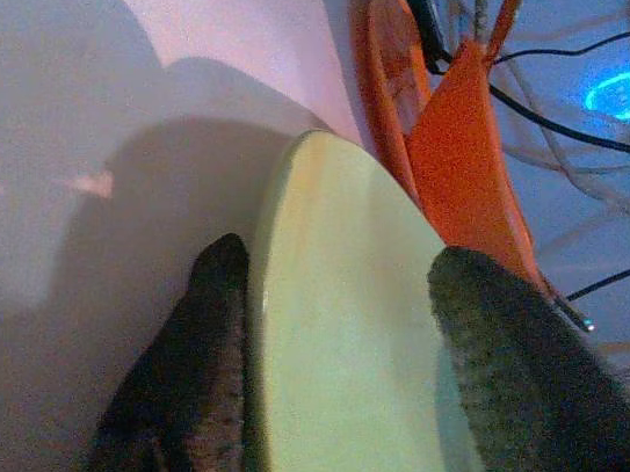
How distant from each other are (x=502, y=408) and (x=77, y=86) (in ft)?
0.290

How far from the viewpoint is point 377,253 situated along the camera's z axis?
0.556 ft

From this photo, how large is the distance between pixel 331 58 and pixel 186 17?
101mm

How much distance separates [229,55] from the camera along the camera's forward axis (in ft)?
0.406

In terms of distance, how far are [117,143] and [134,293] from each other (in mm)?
29

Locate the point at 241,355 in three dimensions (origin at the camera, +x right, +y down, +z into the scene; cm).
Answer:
(-1.2, 1.9, 7.6)

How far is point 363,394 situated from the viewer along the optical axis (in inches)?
5.59

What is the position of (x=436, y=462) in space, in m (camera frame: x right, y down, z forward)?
(0.041, 0.077, 0.160)

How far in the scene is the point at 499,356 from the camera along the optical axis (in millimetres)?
74

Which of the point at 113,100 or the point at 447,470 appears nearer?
the point at 113,100

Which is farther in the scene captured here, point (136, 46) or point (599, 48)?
point (599, 48)

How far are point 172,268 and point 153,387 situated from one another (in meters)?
0.029

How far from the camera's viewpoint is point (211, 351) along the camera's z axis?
0.069 meters

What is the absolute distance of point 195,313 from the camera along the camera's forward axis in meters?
0.075

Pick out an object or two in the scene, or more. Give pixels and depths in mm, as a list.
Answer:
- plate (346,340): 141 mm

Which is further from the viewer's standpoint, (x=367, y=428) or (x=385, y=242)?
(x=385, y=242)

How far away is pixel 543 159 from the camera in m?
0.489

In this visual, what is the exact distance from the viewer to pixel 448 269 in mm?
94
